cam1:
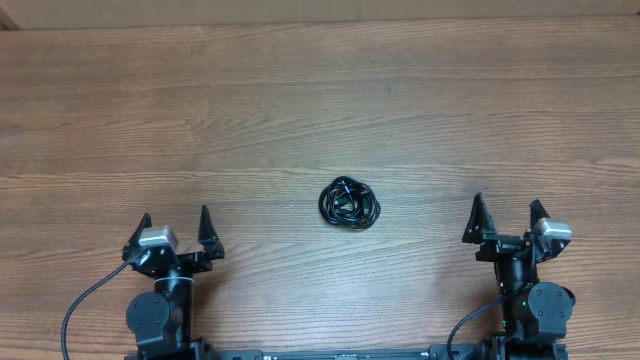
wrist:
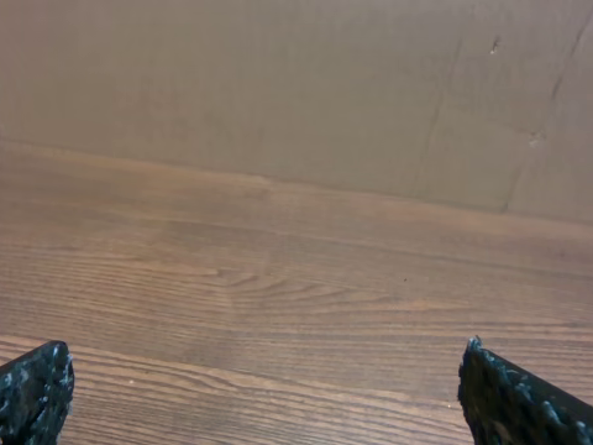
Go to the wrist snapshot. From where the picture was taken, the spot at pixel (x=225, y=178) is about 60cm away.
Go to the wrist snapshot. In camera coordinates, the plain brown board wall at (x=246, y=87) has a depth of 57cm.
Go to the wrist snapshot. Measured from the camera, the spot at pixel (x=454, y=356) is 35cm away.
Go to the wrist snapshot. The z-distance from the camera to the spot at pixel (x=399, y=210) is 59cm.
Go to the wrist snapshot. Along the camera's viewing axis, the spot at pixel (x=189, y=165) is 63cm out.
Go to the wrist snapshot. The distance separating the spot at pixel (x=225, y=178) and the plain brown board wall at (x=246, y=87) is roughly 14cm.
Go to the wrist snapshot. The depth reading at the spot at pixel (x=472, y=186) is 63cm.
